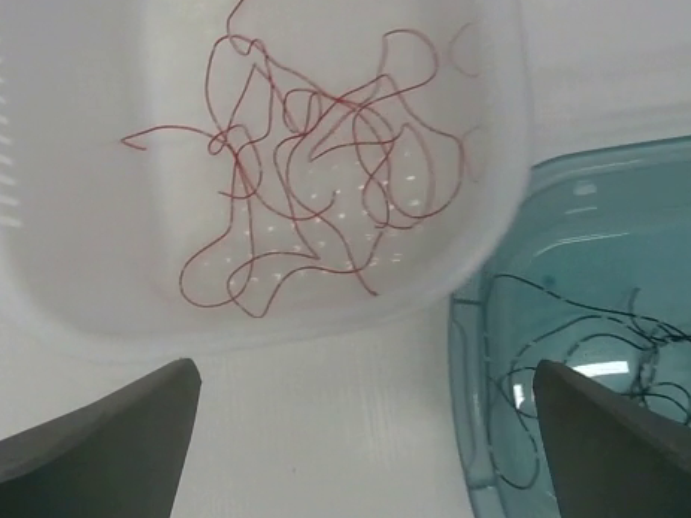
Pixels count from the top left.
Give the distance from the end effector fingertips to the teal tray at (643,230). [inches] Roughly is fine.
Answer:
12 inches
